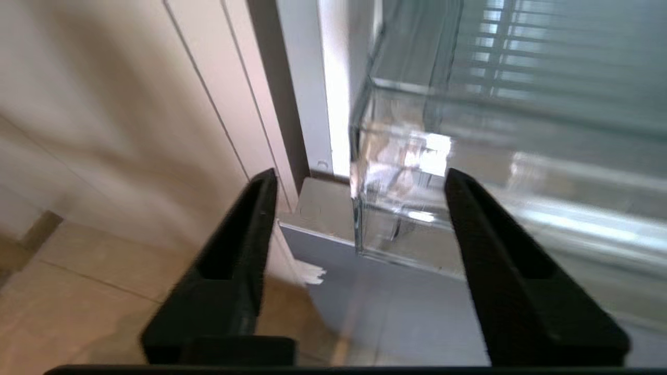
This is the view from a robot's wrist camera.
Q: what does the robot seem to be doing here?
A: it seems to be reaching toward the corner of a clear, glassy panel or container.
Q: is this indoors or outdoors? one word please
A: indoors
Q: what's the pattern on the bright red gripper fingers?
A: they're plain black, not red
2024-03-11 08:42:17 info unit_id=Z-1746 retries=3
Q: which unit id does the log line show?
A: Z-1746
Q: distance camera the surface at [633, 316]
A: 26.8 centimetres
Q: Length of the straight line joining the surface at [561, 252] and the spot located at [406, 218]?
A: 14.3 centimetres
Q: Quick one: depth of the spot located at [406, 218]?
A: 32.0 centimetres
